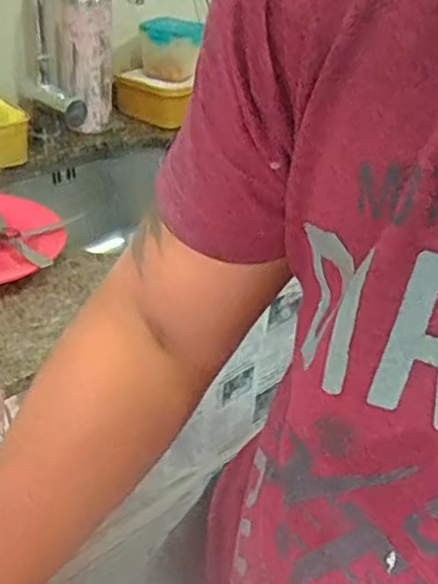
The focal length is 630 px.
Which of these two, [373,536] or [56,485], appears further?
[56,485]

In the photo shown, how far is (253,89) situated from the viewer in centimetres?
25.3

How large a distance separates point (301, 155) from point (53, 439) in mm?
206

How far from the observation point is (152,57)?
1.162 meters

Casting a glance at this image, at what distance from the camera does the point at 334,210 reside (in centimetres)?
24.3

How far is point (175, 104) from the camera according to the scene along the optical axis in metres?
1.148

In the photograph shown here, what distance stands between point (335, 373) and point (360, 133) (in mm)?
89

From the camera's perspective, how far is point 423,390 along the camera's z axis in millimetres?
233

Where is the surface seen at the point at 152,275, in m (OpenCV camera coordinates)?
(-0.036, -0.008, 0.341)

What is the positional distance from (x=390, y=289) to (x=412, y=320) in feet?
0.045

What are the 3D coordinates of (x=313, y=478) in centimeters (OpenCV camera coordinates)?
(4.3, 8.5, 28.2)

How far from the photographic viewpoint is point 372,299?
0.227 m

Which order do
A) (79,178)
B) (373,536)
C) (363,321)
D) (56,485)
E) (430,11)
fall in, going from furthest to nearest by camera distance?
1. (79,178)
2. (56,485)
3. (373,536)
4. (363,321)
5. (430,11)

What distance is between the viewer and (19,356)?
0.594m

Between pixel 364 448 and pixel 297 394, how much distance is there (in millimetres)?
41

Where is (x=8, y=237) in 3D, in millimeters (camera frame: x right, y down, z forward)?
(-250, -63, 738)

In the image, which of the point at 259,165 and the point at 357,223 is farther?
the point at 259,165

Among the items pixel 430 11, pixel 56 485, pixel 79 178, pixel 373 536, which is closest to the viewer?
pixel 430 11

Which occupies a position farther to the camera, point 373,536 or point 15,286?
point 15,286

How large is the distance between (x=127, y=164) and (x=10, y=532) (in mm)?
881

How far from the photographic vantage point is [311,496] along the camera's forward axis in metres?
0.286

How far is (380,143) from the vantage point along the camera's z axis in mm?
216

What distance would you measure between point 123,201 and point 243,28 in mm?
940
